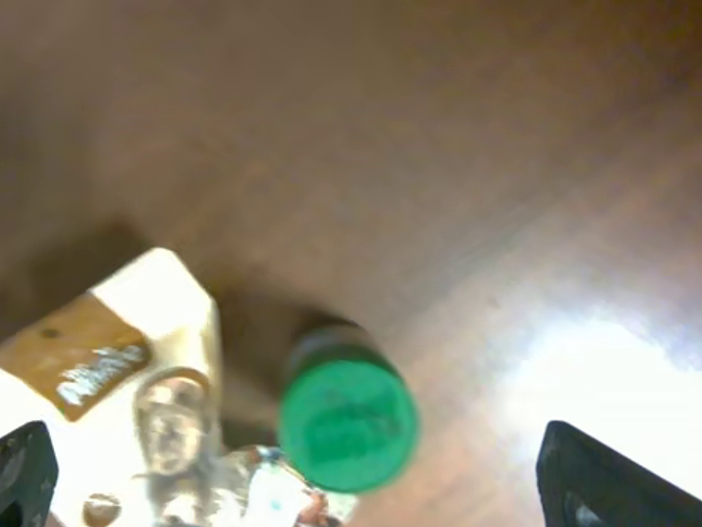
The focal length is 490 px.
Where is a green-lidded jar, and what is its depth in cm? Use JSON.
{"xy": [350, 412], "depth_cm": 22.6}
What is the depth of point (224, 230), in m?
0.301
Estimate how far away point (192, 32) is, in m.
0.290
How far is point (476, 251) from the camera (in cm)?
30.0
